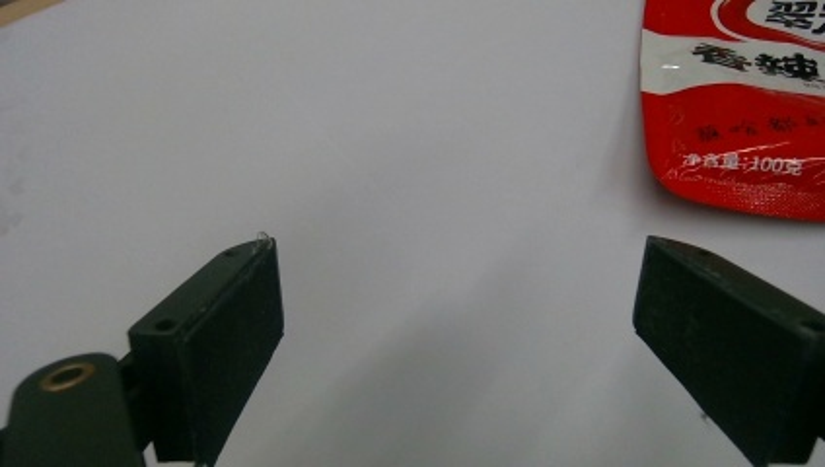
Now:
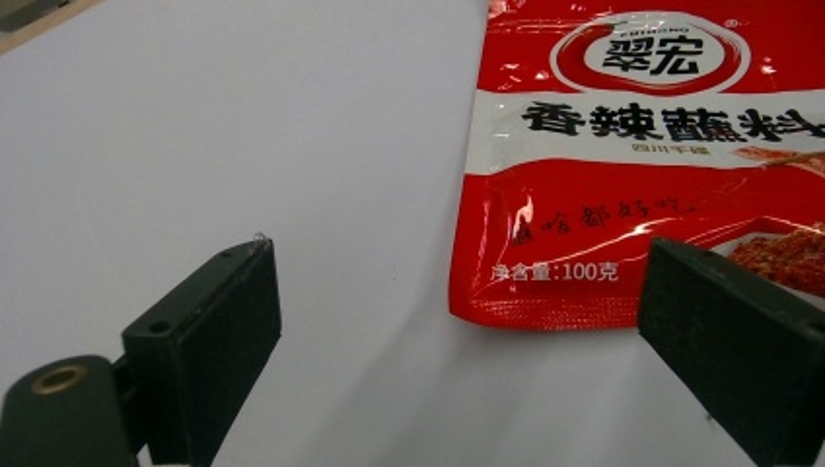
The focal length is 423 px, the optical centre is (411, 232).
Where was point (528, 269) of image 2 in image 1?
[719, 157]
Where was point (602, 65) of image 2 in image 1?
[764, 20]
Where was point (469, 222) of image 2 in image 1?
[656, 123]
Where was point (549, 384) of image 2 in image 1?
[721, 255]
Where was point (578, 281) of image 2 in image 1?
[764, 172]
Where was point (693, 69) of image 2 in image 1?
out of view
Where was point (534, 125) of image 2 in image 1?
[705, 59]
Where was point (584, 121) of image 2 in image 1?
[750, 63]
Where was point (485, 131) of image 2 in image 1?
[654, 63]
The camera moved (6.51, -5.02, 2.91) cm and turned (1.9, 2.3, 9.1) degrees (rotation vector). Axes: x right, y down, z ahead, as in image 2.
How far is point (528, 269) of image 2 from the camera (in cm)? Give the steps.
Match in image 1: (719, 157)
Lens distortion: small
With the camera's turn undone = (719, 157) rotated by (-1.9, -2.3, -9.1) degrees = (678, 128)
Disparity in x = 678 - 528 = 150 px
Pixels from centre = 678 - 411 = 267 px
Depth = (focal length × move right - pixels from centre × move ahead) / disparity = (423 × 6.51 - 267 × 2.91) / 150 = (2753.73 - 776.97) / 150 = 1976.76 / 150 = 13.2 cm
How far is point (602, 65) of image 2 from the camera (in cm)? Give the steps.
Match in image 1: (764, 20)
Lens distortion: small
With the camera's turn undone = (764, 20) rotated by (-1.9, -2.3, -9.1) degrees = (696, -6)
Disparity in x = 696 - 602 = 94 px
Pixels from centre = 696 - 411 = 285 px
Depth = (focal length × move right - pixels from centre × move ahead) / disparity = (423 × 6.51 - 285 × 2.91) / 94 = (2753.73 - 829.35) / 94 = 1924.38 / 94 = 20.5 cm
